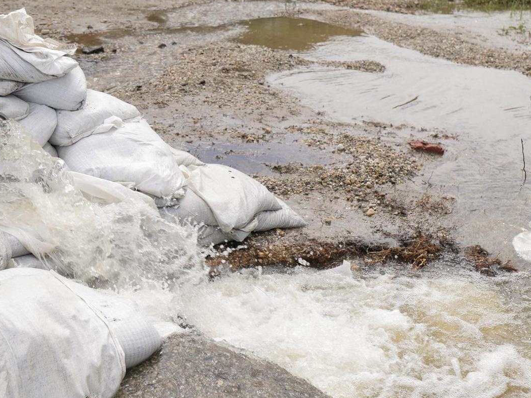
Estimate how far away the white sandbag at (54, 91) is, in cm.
326.0
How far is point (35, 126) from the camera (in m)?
3.204
